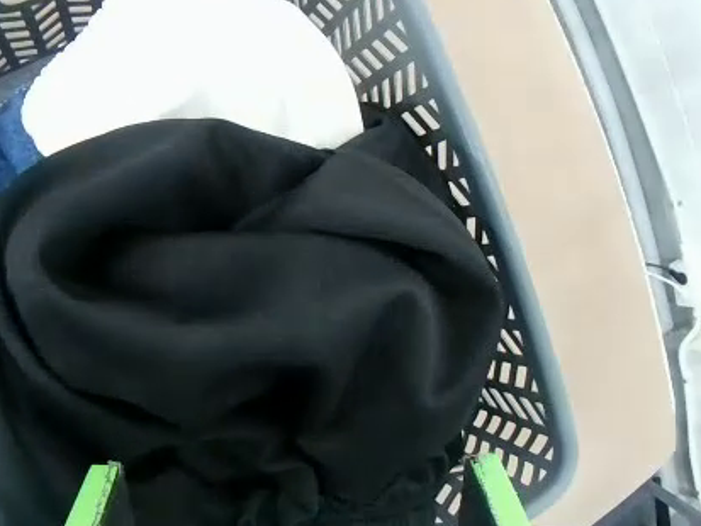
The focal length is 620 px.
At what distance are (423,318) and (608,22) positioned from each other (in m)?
1.637

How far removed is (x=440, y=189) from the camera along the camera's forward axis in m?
0.258

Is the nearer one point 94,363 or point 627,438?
point 94,363

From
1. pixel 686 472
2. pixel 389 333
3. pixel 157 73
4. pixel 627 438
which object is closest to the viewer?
pixel 389 333

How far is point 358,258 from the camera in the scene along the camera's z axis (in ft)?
0.563

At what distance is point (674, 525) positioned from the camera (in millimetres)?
1366

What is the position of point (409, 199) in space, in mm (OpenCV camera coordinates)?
(19, -20, 189)

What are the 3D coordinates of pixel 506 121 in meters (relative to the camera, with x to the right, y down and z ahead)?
(0.105, -0.094, 0.393)

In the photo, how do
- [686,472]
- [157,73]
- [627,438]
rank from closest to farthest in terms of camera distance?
1. [157,73]
2. [627,438]
3. [686,472]

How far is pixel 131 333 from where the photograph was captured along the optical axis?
0.445ft

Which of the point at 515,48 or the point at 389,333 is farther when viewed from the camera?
the point at 515,48

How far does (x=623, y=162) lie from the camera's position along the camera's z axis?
1581 mm

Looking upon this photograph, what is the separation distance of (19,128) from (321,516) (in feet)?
0.615

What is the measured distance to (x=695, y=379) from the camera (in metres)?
1.551

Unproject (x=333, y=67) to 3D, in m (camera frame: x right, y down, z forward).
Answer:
(-0.005, -0.072, 0.218)

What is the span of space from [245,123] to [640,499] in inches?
67.56

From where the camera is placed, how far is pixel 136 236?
160 mm

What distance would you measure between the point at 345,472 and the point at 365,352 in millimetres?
48

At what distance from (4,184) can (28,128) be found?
4.0 cm

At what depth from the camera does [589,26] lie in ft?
5.037

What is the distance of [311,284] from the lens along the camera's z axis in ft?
0.526

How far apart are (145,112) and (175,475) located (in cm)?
11.6

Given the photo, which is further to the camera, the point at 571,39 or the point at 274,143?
the point at 571,39
